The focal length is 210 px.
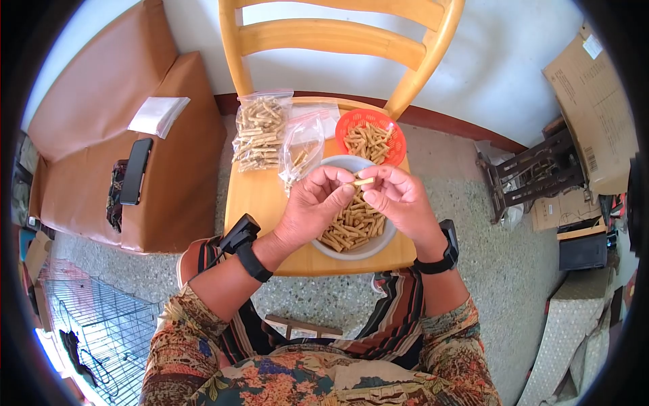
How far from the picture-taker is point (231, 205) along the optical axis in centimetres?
40.4

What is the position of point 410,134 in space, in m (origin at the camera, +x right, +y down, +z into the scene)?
(0.436, -0.374, 0.993)

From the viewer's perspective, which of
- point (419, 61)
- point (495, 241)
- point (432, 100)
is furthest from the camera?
point (495, 241)

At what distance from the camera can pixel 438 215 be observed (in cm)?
92.7

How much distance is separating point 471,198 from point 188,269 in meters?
1.277

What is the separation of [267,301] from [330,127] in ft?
2.229

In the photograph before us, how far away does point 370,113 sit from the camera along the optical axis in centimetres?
46.1

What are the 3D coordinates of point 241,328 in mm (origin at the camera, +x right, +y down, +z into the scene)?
(-166, 235, 319)

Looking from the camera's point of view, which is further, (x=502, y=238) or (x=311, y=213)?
(x=502, y=238)

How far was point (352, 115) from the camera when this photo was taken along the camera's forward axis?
0.454m

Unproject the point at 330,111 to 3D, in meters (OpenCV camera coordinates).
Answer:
(0.006, -0.233, 0.483)

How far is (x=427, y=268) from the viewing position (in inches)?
11.43

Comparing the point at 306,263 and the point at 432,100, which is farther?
the point at 432,100

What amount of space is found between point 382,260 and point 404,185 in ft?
0.677

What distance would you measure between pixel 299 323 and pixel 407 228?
64.5cm

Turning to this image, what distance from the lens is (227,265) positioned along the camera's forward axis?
10.36 inches

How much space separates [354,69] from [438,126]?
653mm

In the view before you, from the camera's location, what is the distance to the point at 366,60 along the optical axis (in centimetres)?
59.2

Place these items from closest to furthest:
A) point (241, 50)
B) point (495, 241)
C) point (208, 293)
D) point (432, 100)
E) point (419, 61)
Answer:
point (208, 293), point (241, 50), point (419, 61), point (432, 100), point (495, 241)

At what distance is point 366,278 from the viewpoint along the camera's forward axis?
2.693 ft

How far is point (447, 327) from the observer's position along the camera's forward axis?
0.264 metres

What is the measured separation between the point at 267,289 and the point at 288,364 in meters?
0.557
